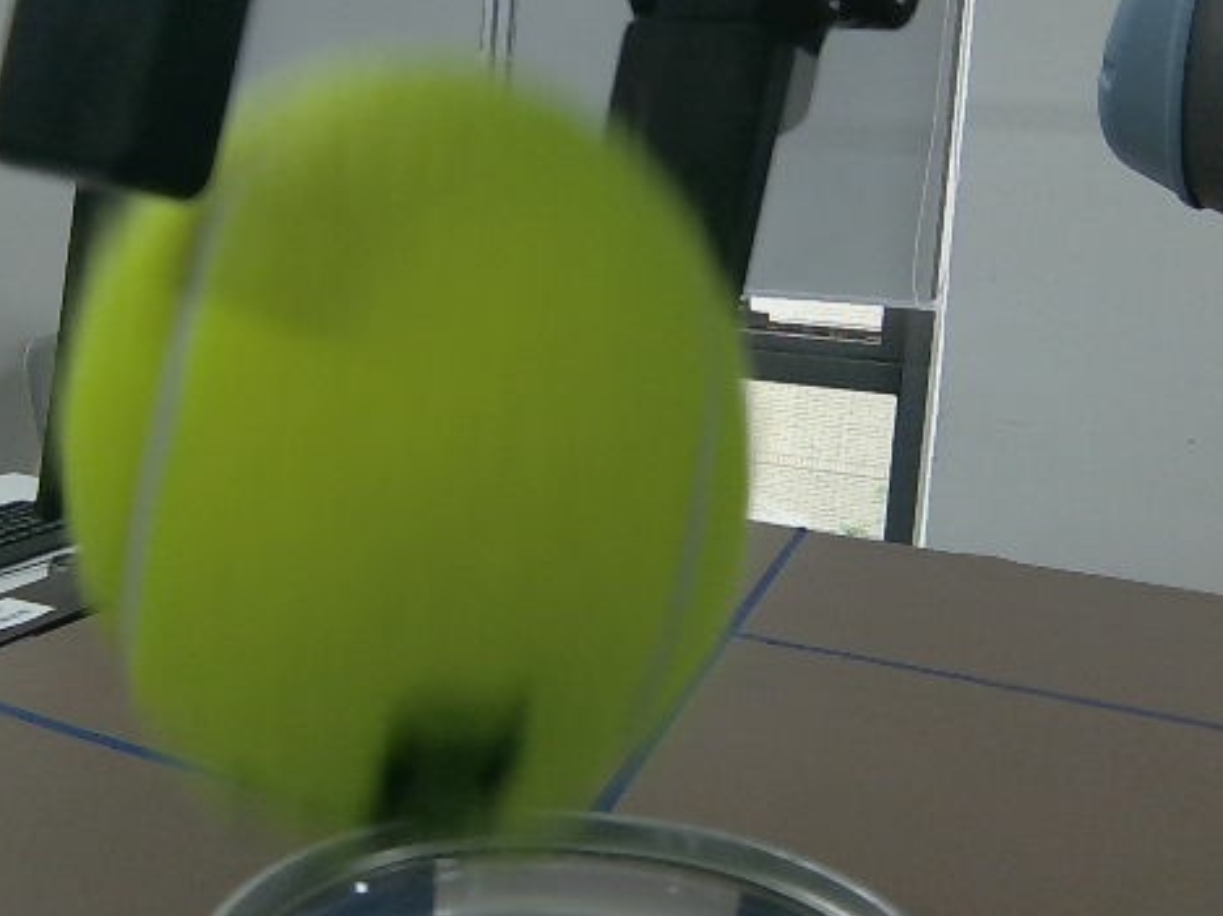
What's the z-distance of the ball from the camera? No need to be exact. 12 centimeters
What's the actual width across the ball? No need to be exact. 8 centimeters
